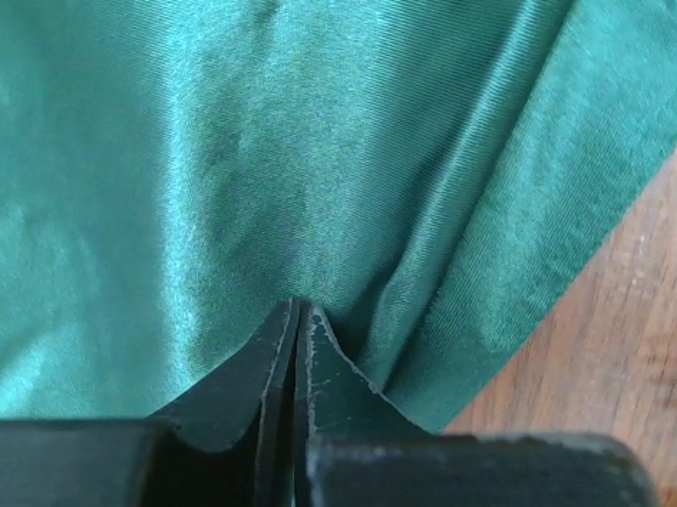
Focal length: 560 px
How far off is the surface at (448, 62) from whoever took this picture? Roughly is fine. About 13 cm.
What's the depth to the surface at (567, 318)? Roughly is fine. About 14 cm.
What's the distance to the surface at (570, 423) from the camera position? Roughly is fine. About 14 cm.
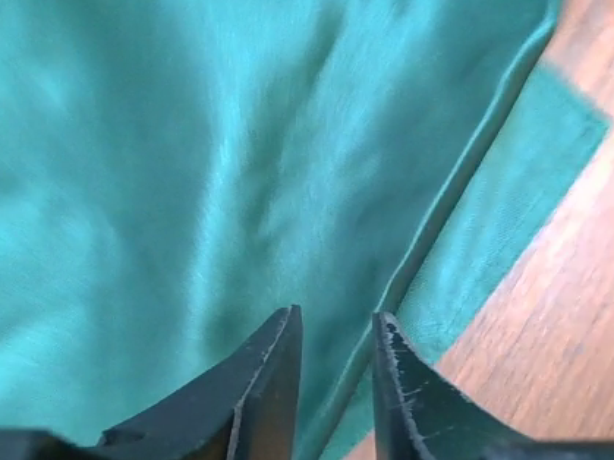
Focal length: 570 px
How far off is the surface at (578, 103) from whoever took this picture? Roughly is fine. About 20 cm.
What's the depth to the surface at (13, 229)? Roughly is fine. About 20 cm.
What's the distance to the surface at (383, 352) from the camera position? Roughly is fine. About 11 cm.
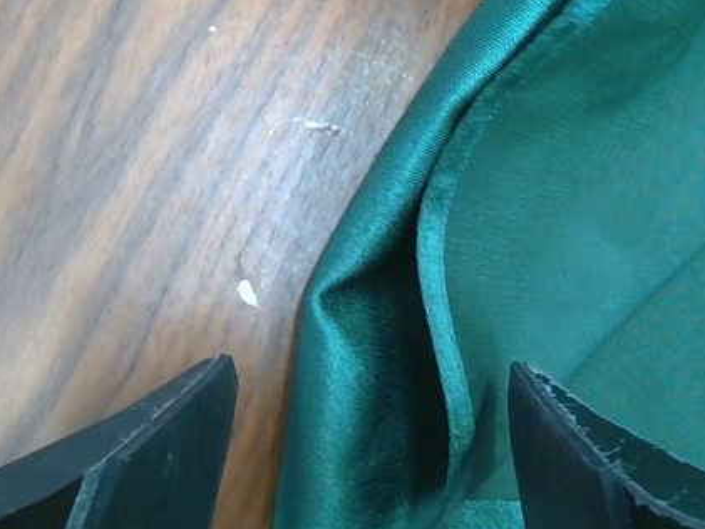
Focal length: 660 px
How far off is the surface at (5, 330) from whoever took this picture? Roughly is fine. About 16 cm.
What's the depth to the surface at (159, 196)? Roughly is fine. About 17 cm.
What's the distance to the surface at (466, 518) from the camera position? Roughly is fine. About 17 cm.
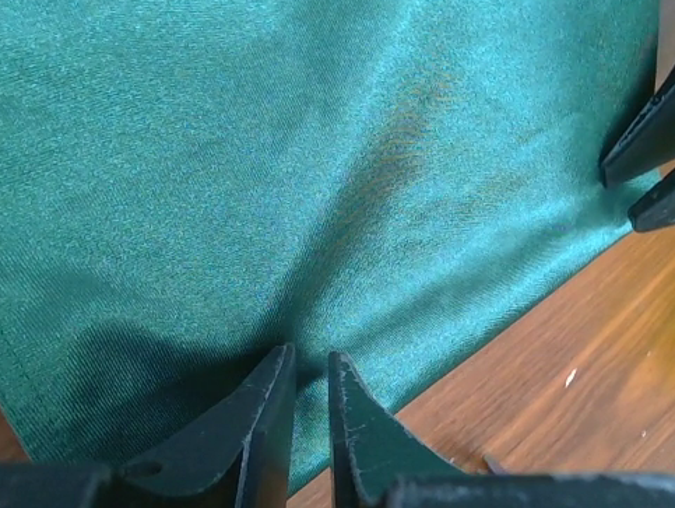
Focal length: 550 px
How far off is the surface at (167, 459) from whoever took this picture? Roughly is fine. About 7 cm.
What's the depth to the surface at (201, 431)? Roughly is fine. About 9 cm.
What's the distance to the surface at (18, 174) from the camera position? Roughly is fine. About 11 cm.
